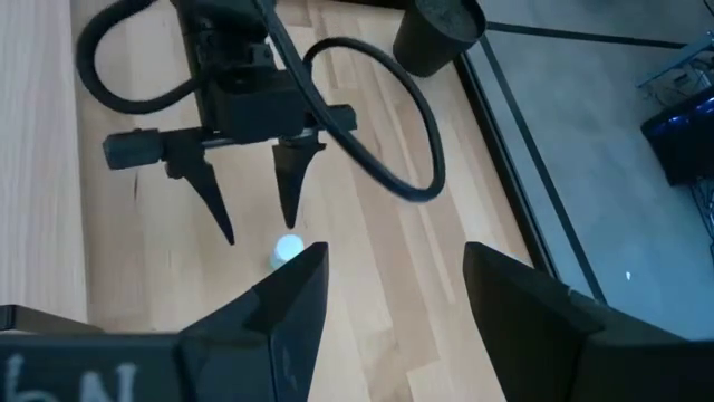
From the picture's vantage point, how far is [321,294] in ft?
0.310

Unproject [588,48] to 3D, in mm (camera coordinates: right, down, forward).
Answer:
(1750, -1146, 2707)

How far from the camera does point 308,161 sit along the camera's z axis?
295 millimetres

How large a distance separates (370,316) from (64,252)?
0.288 m

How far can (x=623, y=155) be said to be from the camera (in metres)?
2.333

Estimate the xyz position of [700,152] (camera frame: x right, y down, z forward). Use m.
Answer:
(2.111, -0.289, 2.197)

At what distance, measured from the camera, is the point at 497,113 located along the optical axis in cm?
200.7

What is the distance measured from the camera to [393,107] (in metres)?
0.536

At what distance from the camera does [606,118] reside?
7.957ft

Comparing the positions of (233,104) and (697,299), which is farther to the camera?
(697,299)

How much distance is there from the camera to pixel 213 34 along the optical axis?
236 millimetres

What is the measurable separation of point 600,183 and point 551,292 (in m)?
2.507

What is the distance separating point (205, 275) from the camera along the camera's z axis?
353 millimetres

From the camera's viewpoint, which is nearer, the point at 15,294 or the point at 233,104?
the point at 233,104

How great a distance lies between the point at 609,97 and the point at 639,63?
756 millimetres

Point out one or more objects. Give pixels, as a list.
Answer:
- bottle (288, 248)

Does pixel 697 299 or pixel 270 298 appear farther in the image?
pixel 697 299

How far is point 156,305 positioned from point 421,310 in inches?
11.08
